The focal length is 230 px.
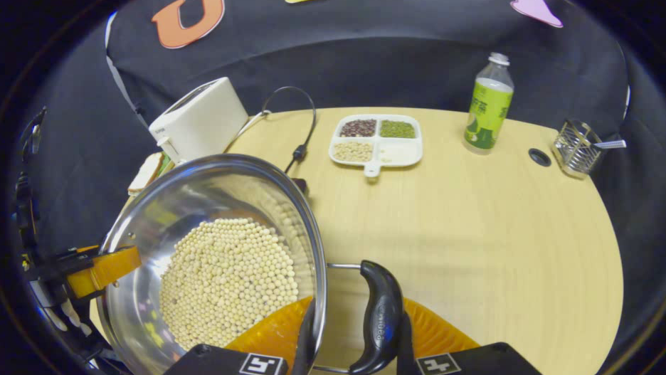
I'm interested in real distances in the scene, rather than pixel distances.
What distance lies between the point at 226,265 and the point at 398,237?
21.0 centimetres

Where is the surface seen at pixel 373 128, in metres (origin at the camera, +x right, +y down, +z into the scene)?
(0.078, -0.132, 0.425)

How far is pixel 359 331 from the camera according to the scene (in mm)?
199

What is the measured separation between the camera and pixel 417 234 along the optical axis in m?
0.274

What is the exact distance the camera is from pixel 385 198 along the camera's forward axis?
1.062 feet

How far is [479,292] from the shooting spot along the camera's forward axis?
0.199 m

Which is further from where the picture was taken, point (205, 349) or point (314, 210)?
point (314, 210)

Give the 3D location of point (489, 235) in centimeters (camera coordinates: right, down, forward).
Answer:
(21.1, 6.9, 24.7)

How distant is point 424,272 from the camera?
9.29 inches

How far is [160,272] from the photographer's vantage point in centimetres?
20.6

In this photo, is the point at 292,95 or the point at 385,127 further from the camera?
the point at 292,95

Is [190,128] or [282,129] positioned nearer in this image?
[190,128]

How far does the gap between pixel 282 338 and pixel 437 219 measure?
263 mm

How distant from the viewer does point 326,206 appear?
33.4 cm

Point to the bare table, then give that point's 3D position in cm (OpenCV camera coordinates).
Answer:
(495,235), at (22.1, 6.8, 24.5)

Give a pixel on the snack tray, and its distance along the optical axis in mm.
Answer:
(376, 141), 390 mm

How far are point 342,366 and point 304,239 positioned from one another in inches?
6.90

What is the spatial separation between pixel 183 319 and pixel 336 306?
17.8cm

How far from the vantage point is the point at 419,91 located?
0.536 m
